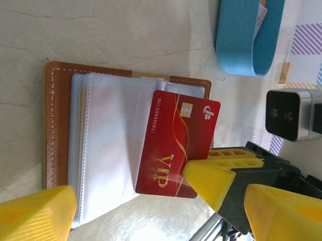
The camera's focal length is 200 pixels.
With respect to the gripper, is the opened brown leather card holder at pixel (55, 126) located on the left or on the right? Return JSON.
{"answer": "left"}
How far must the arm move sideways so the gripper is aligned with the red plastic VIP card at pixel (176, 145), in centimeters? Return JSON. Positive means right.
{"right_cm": 1.4}
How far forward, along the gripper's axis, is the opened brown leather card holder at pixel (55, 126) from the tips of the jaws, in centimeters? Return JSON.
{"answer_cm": 2.2}
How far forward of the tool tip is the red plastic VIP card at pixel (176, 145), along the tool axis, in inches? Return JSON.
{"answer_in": 2.5}
